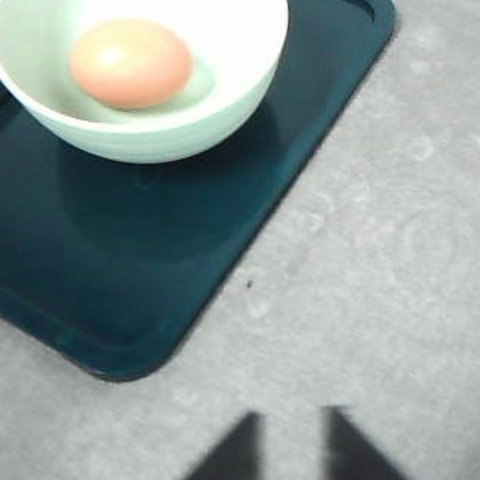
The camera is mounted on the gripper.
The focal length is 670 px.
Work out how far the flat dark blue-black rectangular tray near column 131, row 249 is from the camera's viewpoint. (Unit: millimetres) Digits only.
316
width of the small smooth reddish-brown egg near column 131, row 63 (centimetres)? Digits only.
5.8
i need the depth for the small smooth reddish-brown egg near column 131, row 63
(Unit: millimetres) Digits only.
317
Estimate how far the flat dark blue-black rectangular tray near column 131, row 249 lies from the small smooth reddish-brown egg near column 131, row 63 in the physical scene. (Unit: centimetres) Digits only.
8.7
